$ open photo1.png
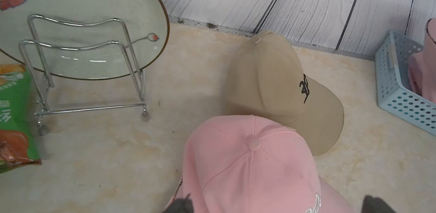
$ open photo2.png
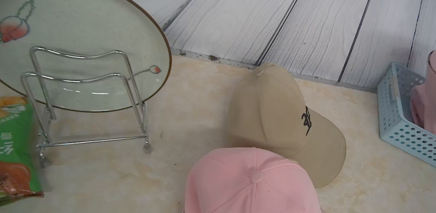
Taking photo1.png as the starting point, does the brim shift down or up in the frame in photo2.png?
down

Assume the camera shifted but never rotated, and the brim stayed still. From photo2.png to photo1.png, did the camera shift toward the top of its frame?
no

